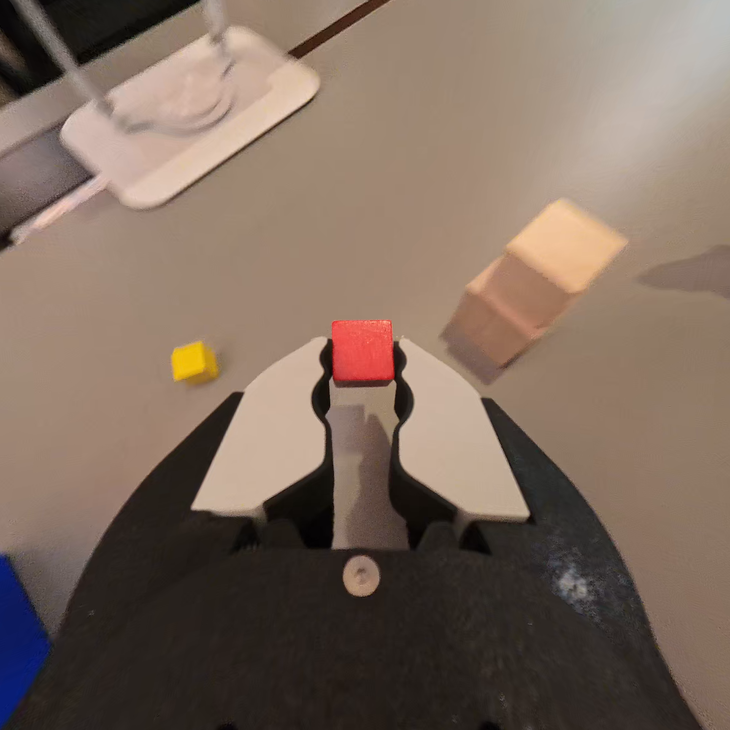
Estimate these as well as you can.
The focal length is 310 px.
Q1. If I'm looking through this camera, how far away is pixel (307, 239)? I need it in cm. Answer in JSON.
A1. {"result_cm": 26.2}

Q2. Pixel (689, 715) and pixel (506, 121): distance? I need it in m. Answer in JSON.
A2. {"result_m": 0.393}

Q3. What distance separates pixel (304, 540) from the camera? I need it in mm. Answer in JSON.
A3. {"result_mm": 191}

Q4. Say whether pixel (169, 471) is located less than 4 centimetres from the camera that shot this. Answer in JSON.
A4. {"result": false}

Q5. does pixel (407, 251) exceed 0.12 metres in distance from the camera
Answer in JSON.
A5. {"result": true}

